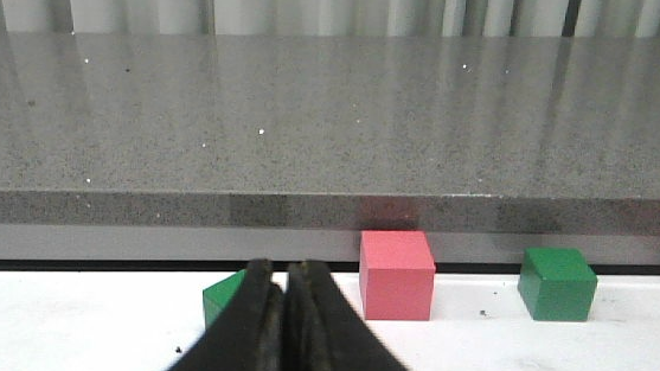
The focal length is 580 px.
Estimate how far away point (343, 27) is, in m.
1.152
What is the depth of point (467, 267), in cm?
59.9
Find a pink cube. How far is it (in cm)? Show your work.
Position in the image: (396, 274)
Endpoints: (397, 230), (397, 319)
Size in the image = 319 - 230 = 89 px
True size ≈ 8.2 cm
Depth = focal length × true size / size in the image = 580 × 8.2 / 89 = 53.4 cm
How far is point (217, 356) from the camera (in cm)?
8.1
